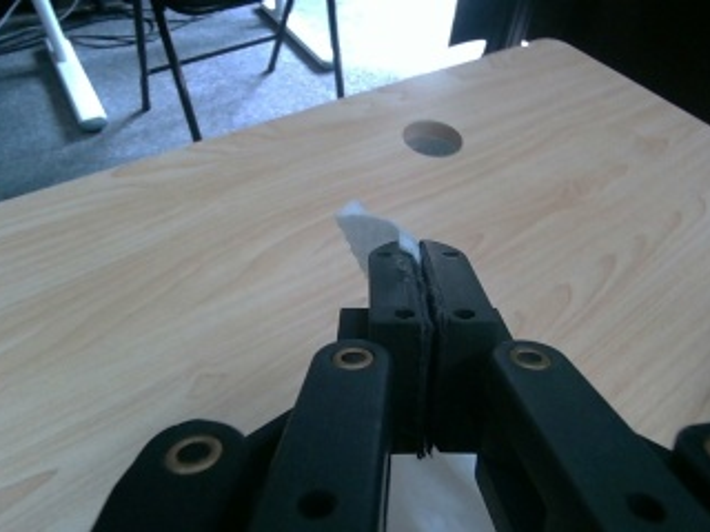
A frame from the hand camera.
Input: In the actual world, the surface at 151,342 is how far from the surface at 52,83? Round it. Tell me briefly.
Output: 155 centimeters
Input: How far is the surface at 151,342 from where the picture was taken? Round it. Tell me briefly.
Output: 26 centimeters from the camera.
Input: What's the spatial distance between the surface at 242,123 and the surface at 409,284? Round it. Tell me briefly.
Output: About 134 centimeters, straight-line.
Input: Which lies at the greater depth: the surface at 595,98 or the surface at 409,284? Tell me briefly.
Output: The surface at 595,98.
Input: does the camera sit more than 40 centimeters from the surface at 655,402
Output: No
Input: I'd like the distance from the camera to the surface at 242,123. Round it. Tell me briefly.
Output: Roughly 133 centimeters.
